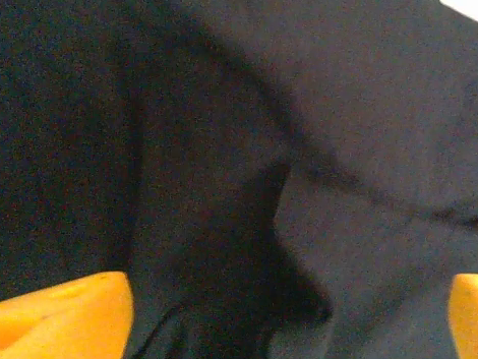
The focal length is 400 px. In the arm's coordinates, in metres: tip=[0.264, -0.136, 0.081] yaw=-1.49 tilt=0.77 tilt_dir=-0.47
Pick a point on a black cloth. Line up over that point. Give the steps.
Black cloth: at (217, 109)
Going straight down, the gripper lands at: (207, 262)
Offset right in the image ≈ 0.002 m
Offset up in the image ≈ 0.061 m
Image right, in the arm's axes = (cos(yaw), sin(yaw)) = (cos(-1.49), sin(-1.49)) = (0.081, -0.997)
Image up, in the arm's axes = (-sin(yaw), cos(yaw)) = (0.997, 0.081)
Move = offset right × image right + offset up × image up = 0.002 × (0.081, -0.997) + 0.061 × (0.997, 0.081) = (0.061, 0.003) m
Target = tip + move = (0.264, -0.136) + (0.061, 0.003) = (0.325, -0.133) m
Distance to move = √(0.061² + 0.003²) = 0.061 m
Already lined up (within 0.02 m)? 0.061 ≥ 0.02, so no
